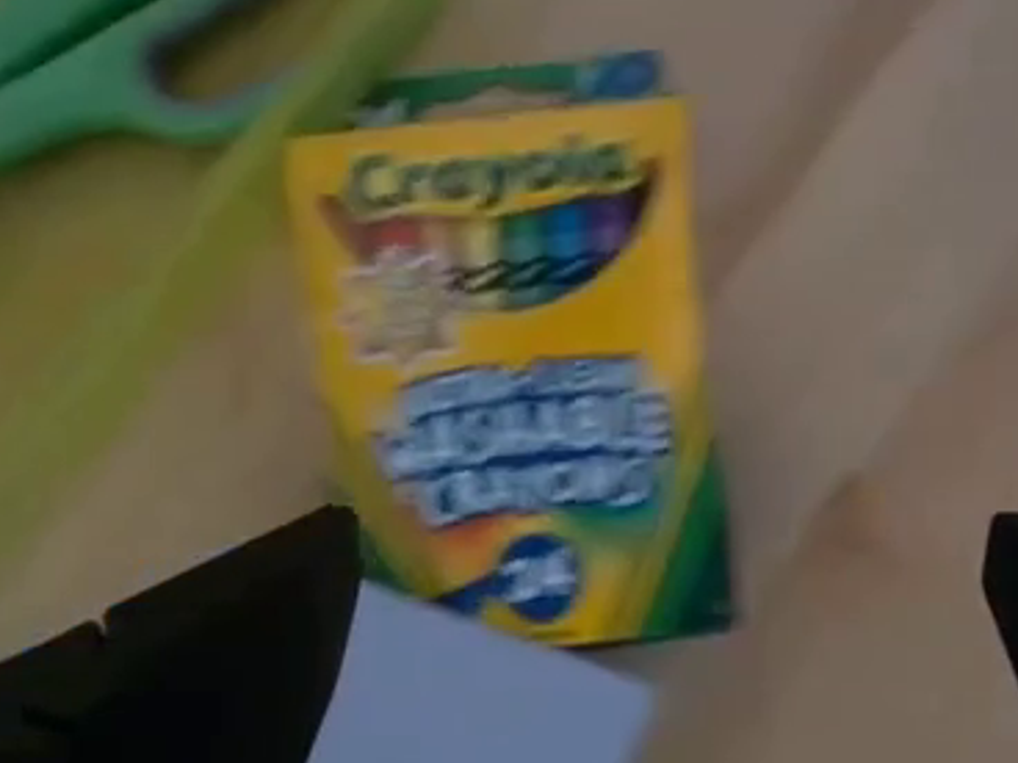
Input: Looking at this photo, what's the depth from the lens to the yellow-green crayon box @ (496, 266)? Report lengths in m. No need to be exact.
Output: ~0.16 m
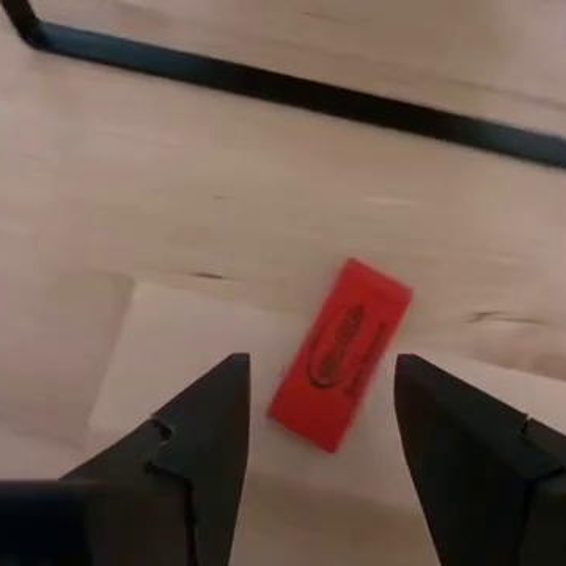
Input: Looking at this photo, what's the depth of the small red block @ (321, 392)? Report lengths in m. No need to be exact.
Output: ~0.13 m
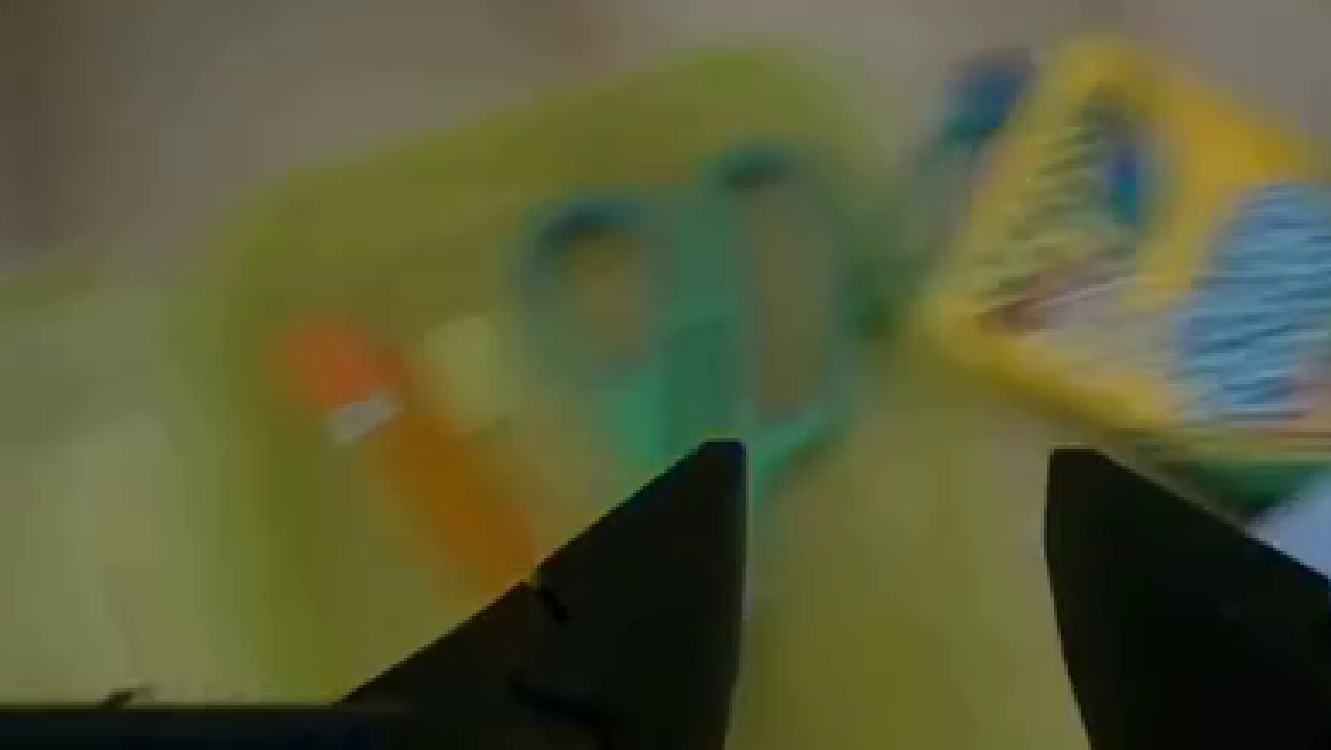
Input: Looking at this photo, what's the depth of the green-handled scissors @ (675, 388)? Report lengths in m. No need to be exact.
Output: ~0.23 m
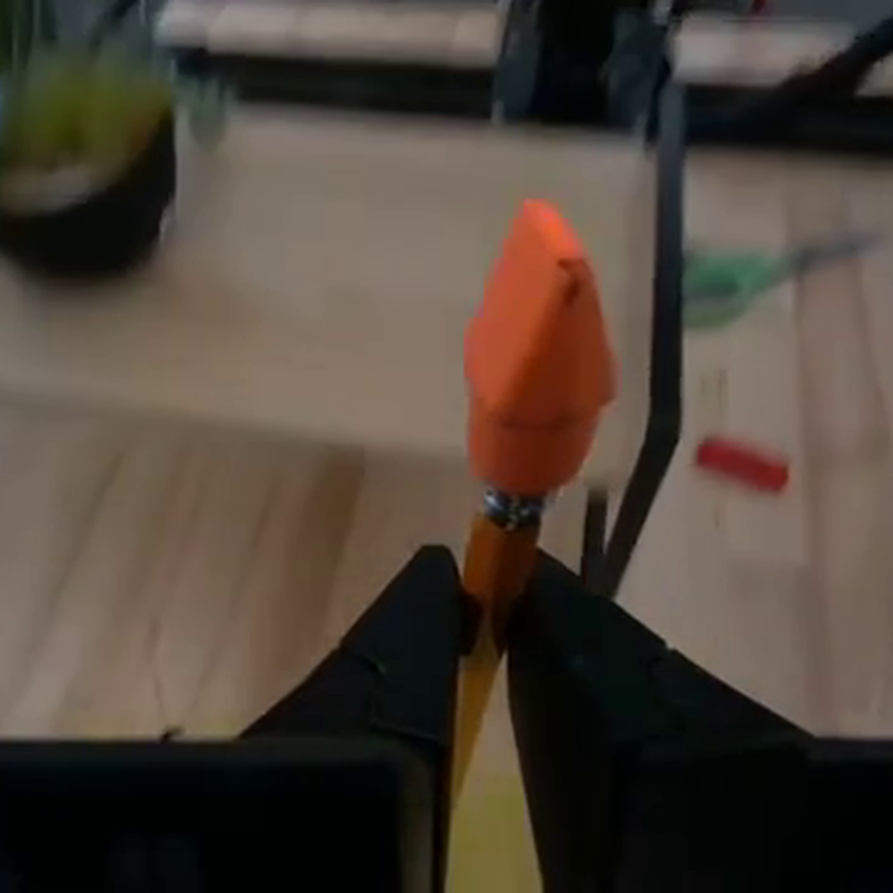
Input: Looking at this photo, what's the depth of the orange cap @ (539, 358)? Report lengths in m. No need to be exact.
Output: ~0.07 m
